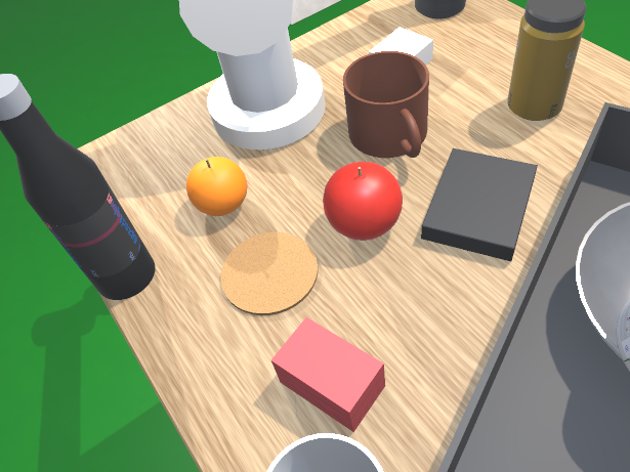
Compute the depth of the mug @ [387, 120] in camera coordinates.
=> 595 mm
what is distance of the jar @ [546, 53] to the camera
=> 570 mm
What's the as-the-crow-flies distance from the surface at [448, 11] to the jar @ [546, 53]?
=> 246 mm
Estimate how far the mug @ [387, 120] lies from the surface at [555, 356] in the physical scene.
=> 281 mm
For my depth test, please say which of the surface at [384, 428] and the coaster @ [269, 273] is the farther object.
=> the coaster @ [269, 273]
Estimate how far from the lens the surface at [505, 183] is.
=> 565 mm
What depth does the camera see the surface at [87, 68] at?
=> 2386 mm
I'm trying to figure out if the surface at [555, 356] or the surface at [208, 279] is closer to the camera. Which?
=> the surface at [555, 356]
